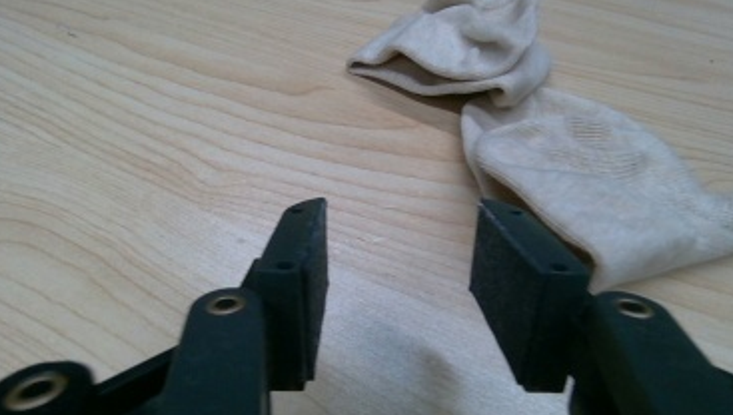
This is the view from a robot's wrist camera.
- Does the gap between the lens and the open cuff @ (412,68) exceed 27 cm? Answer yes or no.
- no
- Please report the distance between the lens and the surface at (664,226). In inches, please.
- Its depth is about 5 in.
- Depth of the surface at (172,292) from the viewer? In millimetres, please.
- It's about 130 mm away.
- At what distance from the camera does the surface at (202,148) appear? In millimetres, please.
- Estimated at 172 mm.
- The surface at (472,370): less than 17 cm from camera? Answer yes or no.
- yes
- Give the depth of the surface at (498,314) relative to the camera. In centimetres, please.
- The depth is 9 cm.
